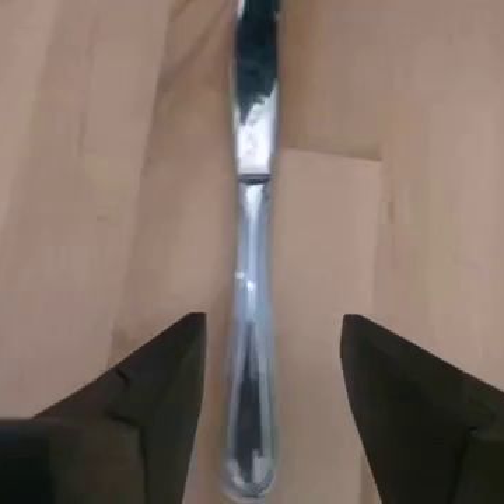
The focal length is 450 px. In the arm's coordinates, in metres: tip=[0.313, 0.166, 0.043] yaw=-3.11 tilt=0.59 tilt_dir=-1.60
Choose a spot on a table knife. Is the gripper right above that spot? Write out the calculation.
Table knife: at (251, 266)
Where the gripper would land: (262, 341)
Offset right in the image ≈ -0.004 m
Offset up in the image ≈ 0.027 m
Image right, in the arm's axes = (cos(yaw), sin(yaw)) = (cos(-3.11), sin(-3.11)) = (-1.000, -0.032)
Image up, in the arm's axes = (-sin(yaw), cos(yaw)) = (0.032, -1.000)
Move = offset right · image right + offset up · image up = -0.004 · (-1.000, -0.032) + 0.027 · (0.032, -1.000) = (0.005, -0.027) m
Goal = tip + move = (0.313, 0.166) + (0.005, -0.027) = (0.318, 0.139) m
Distance to move = √(0.005² + (-0.027)²) = 0.027 m
Lined up (within 0.02 m)? 0.027 ≥ 0.02, so no
